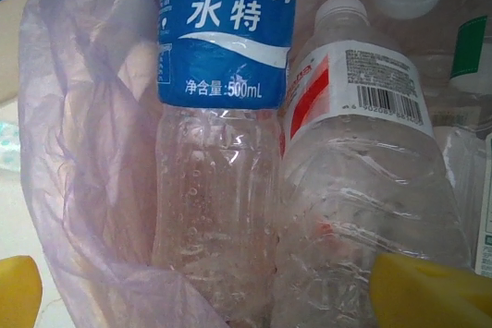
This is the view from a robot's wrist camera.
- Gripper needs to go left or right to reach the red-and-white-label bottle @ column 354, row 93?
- Right.
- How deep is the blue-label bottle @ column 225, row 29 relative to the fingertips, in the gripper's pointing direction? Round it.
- 7 cm.
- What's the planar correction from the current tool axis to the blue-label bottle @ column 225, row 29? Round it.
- Right by 1 cm; up by 5 cm.
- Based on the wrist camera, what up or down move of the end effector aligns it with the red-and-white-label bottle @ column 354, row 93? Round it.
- Up by 2 cm.
